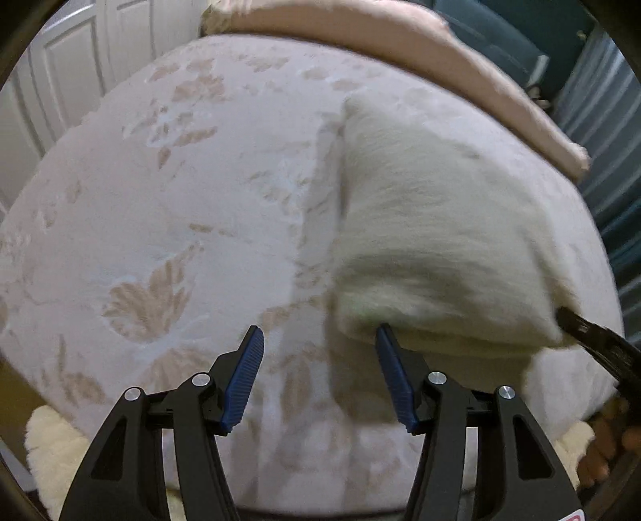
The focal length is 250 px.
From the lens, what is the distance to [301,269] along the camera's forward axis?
17.2cm

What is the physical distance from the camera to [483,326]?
12.4 centimetres

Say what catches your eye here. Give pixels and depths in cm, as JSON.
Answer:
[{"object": "bed", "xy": [168, 208], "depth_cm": 16.5}]

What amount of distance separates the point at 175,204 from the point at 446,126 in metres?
0.456

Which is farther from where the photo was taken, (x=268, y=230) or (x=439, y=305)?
(x=268, y=230)

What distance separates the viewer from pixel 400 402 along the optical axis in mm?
77

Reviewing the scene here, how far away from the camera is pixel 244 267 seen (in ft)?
0.530

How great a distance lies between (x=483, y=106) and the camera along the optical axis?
56.2 cm

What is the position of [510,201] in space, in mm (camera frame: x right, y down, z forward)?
(186, -67, 187)

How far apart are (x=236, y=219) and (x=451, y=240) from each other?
5.79 inches

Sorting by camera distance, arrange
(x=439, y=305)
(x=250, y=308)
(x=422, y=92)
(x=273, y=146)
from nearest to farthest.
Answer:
(x=439, y=305) < (x=250, y=308) < (x=273, y=146) < (x=422, y=92)

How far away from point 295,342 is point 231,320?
0.137 ft

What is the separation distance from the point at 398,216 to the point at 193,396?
0.407 feet

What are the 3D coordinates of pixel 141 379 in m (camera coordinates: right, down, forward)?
(-0.112, 0.068, 0.112)

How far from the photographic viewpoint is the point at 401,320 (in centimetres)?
11.6

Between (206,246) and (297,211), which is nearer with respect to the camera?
(206,246)

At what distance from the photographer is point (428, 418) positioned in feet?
0.201

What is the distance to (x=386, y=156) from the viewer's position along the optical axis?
0.152 metres
